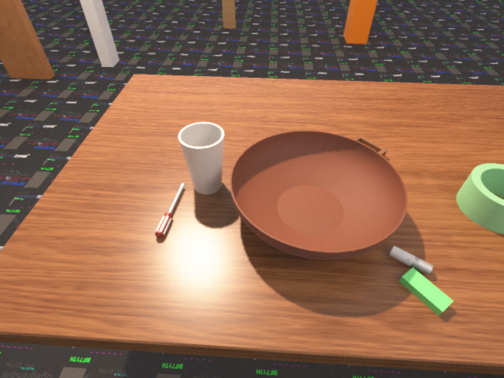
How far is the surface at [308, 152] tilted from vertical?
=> 47 deg
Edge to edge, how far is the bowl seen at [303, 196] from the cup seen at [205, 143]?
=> 0.022 meters
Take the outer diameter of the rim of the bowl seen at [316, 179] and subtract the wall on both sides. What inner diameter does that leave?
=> 0.235 meters
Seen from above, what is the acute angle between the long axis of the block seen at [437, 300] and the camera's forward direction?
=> 36 deg
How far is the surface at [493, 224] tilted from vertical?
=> 0 deg
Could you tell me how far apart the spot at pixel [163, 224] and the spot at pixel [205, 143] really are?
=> 0.140 meters
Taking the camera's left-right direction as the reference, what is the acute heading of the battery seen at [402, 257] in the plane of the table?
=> 37 deg
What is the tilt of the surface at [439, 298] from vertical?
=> 90 deg
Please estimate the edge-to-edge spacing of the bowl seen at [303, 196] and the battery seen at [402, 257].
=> 0.025 meters
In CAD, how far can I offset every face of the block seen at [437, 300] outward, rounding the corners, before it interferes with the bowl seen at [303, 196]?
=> 0.048 meters
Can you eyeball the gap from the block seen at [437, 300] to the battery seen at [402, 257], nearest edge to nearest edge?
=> 0.006 meters
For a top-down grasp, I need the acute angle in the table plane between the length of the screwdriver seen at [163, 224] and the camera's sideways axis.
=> 80 deg
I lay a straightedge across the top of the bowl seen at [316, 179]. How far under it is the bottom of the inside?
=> 0.060 meters
